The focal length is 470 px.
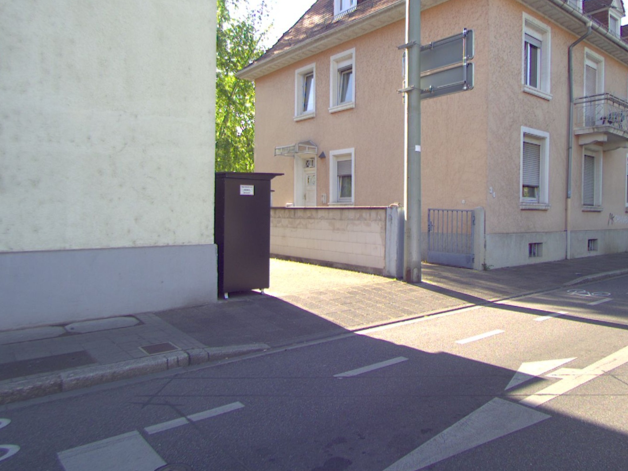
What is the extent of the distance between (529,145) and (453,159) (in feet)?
8.60

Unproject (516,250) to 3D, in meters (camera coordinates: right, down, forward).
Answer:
(5.58, 0.39, 12.78)

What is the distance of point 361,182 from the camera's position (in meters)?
15.6

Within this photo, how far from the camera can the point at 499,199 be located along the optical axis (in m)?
12.2

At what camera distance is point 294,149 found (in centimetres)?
1696

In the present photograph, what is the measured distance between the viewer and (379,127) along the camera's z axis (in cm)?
1485

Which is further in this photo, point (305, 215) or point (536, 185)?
point (536, 185)

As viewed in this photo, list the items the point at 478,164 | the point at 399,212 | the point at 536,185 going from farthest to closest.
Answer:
the point at 536,185 → the point at 478,164 → the point at 399,212

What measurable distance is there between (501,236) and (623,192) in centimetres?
899

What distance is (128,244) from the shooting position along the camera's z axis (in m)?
6.52

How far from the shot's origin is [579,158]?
15.2 meters

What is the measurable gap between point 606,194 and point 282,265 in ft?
41.8

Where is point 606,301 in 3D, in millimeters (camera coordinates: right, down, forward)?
(5141, 1116, 8103)

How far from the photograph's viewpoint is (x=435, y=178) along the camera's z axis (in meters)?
13.2

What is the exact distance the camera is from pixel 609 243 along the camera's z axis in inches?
662

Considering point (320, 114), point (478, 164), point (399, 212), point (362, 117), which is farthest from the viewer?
point (320, 114)

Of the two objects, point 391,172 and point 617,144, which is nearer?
point 391,172

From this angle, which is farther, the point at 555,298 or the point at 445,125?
the point at 445,125

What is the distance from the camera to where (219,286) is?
738 centimetres

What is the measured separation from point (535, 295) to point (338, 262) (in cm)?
443

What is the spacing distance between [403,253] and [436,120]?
4.98 meters

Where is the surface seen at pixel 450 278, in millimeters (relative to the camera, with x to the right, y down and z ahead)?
(2996, 889, 10211)

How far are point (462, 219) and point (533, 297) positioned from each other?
4.10 meters
